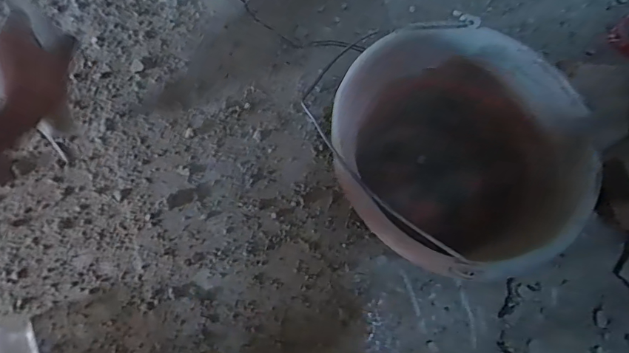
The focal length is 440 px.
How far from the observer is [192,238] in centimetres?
53.8

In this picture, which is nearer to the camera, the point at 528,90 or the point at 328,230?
the point at 528,90

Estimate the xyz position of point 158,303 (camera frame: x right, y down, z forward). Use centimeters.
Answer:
(-18.6, 15.1, 52.3)

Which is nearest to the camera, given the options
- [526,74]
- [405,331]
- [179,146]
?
[526,74]

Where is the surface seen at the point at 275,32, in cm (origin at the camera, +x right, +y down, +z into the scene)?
(-5.2, -19.4, 59.0)

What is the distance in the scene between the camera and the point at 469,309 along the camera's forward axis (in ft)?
1.693

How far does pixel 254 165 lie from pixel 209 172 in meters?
0.058

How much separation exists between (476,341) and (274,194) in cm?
29.5

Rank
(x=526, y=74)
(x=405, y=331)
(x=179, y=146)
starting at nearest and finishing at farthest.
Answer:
(x=526, y=74) → (x=405, y=331) → (x=179, y=146)

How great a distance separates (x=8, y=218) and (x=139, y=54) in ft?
0.865

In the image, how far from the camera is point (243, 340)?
1.681 feet

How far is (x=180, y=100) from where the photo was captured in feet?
1.880

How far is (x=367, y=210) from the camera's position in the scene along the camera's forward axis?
0.361 meters

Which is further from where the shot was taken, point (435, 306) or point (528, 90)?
point (435, 306)

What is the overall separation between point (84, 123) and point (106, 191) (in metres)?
0.095

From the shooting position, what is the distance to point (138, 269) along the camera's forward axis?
1.747 ft

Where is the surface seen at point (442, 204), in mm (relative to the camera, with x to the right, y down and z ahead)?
(154, 33, 525)

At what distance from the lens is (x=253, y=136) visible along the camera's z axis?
563 mm

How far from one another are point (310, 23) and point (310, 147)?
173 millimetres

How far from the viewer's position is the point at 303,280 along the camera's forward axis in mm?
526

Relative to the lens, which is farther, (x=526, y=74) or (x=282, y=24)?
(x=282, y=24)

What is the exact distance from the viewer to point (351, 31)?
1.934 ft

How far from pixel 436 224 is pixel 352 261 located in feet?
0.355
